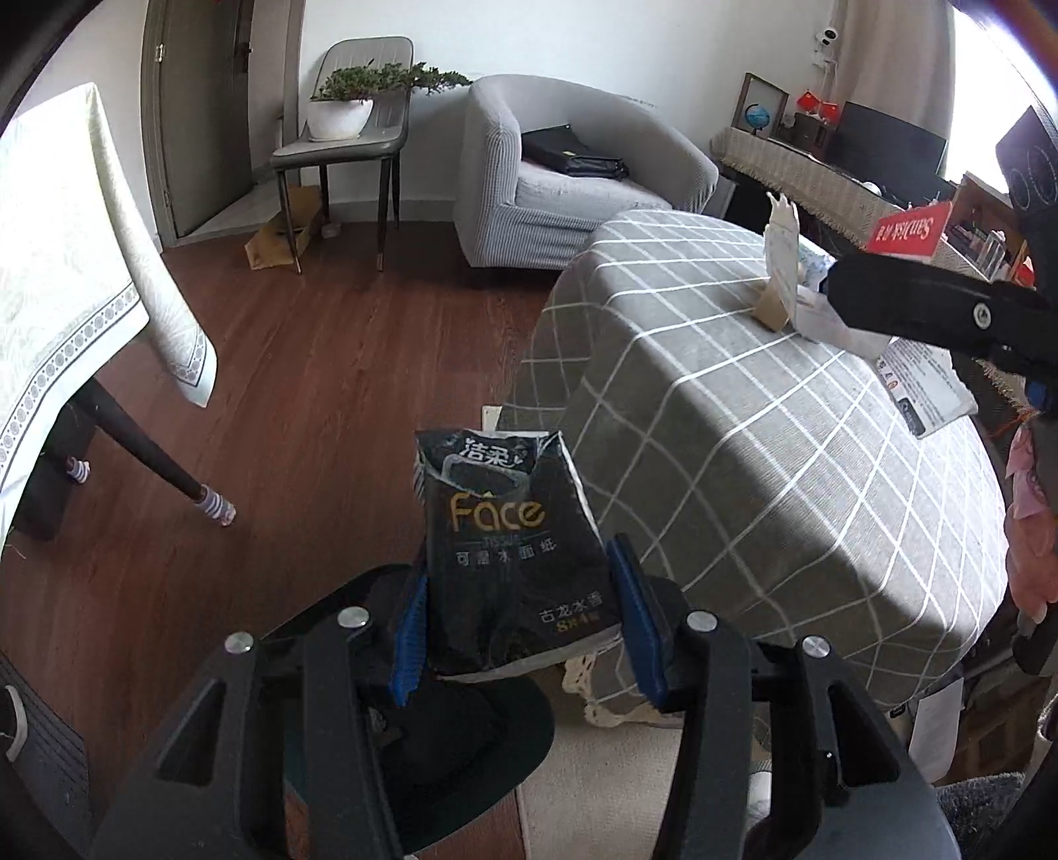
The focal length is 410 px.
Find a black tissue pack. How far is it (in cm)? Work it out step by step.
Pixel: (513, 550)
Endpoints: (424, 556), (602, 548)
Size in the image = sqrt((602 - 424)^2 + (556 - 548)^2) = 178 px
True size: about 4.7 cm
Depth = focal length * true size / size in the image = 410 * 4.7 / 178 = 10.8 cm
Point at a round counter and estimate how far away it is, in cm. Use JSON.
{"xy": [761, 424], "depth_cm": 15.8}
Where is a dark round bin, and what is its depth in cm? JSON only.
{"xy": [463, 748], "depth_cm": 42.6}
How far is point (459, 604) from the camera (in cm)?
9.3
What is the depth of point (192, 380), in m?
0.36
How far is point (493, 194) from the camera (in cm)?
86.2
